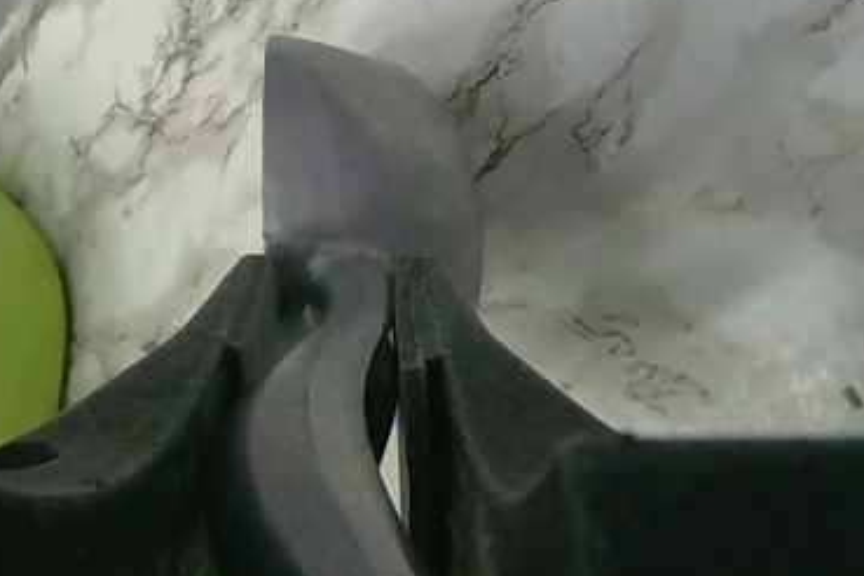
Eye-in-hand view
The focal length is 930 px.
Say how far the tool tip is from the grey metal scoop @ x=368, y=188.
~16 mm
